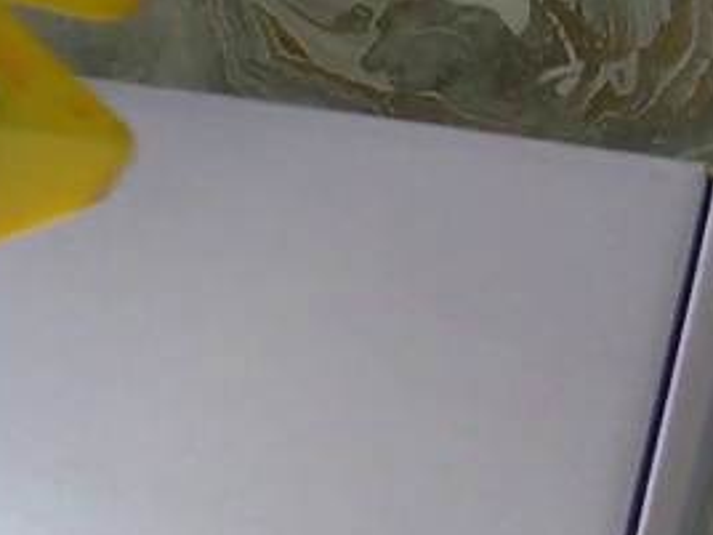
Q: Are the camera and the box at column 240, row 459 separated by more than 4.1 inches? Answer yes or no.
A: yes
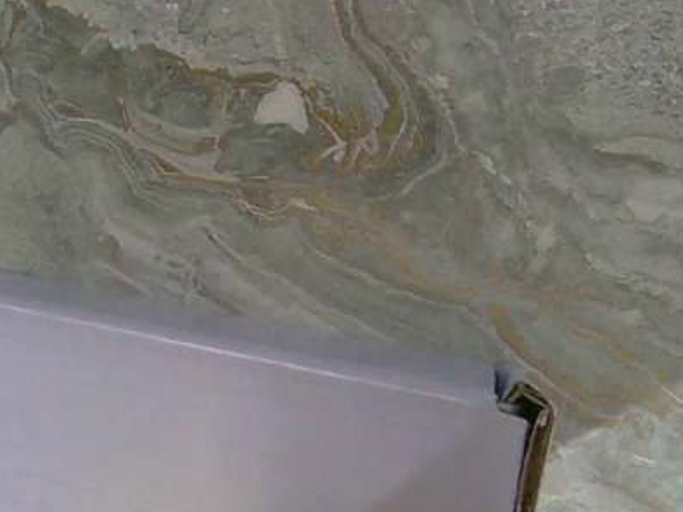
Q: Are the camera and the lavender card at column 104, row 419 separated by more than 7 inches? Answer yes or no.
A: no
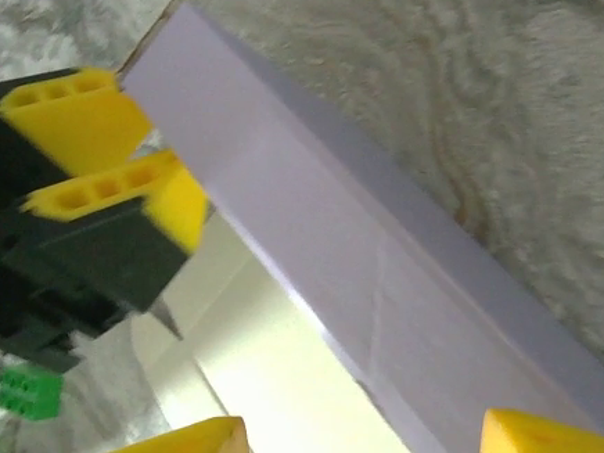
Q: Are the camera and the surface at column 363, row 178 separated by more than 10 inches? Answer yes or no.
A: no
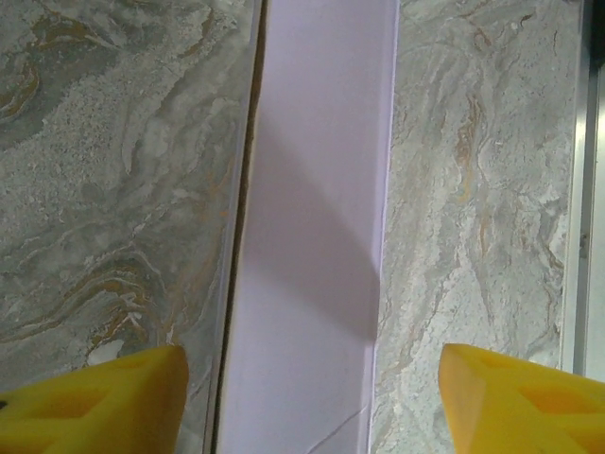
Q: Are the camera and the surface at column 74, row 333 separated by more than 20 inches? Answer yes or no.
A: no
